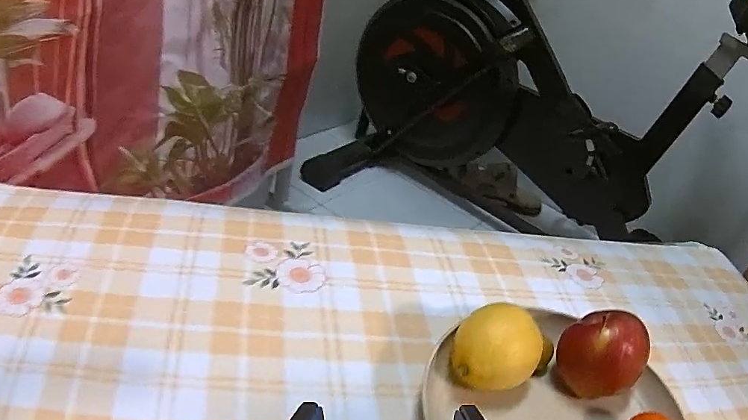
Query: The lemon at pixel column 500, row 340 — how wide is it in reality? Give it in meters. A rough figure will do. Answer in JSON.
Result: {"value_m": 0.06}
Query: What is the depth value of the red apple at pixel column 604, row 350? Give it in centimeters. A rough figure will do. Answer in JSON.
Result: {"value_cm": 35}
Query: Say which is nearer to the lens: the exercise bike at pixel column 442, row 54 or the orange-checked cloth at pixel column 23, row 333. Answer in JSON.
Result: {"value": "orange-checked cloth"}
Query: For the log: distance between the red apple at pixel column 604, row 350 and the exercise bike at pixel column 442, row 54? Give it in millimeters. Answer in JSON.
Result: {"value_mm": 1126}
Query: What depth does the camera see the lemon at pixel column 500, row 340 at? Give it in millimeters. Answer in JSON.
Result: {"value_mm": 342}
